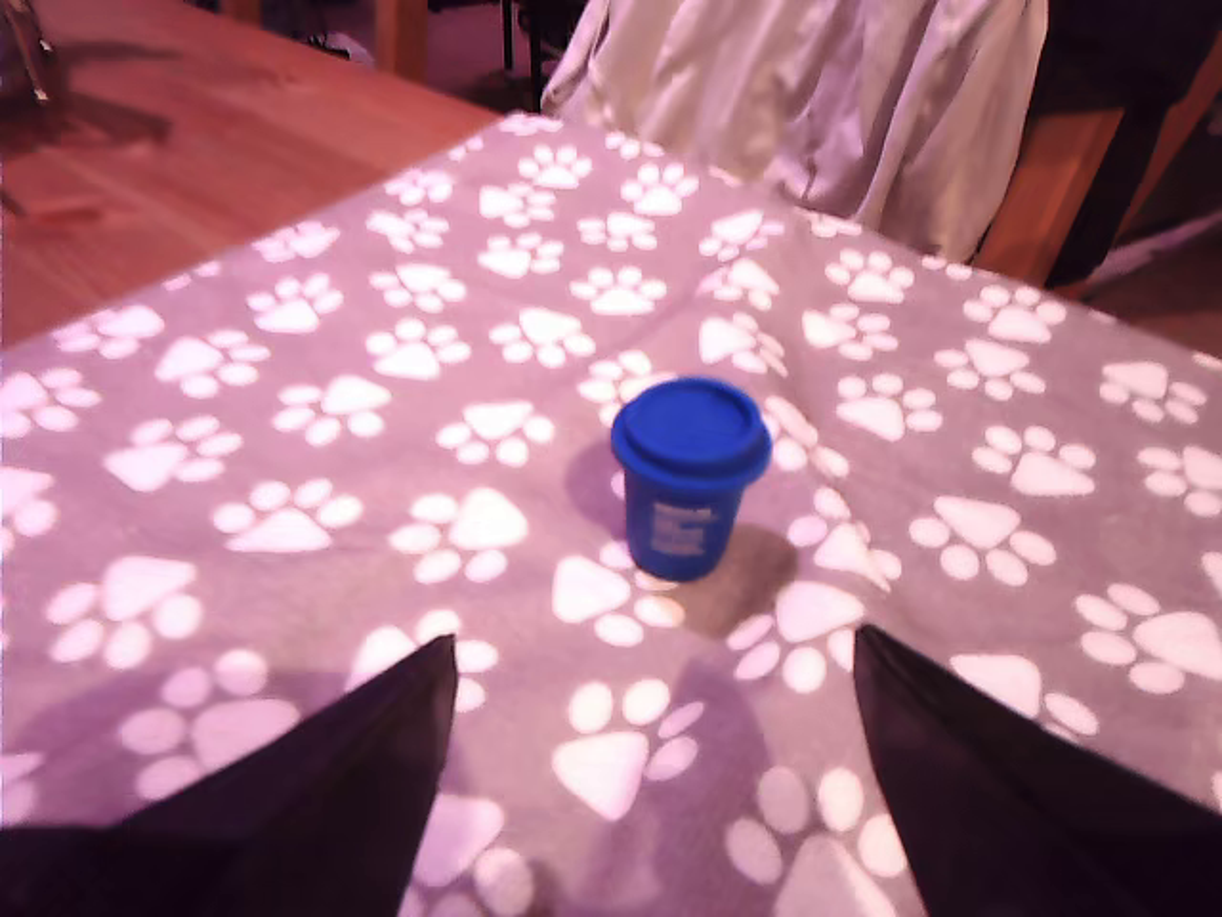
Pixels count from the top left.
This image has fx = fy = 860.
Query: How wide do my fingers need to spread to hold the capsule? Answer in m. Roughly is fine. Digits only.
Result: 0.03
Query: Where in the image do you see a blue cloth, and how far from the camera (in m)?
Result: Not in this picture.
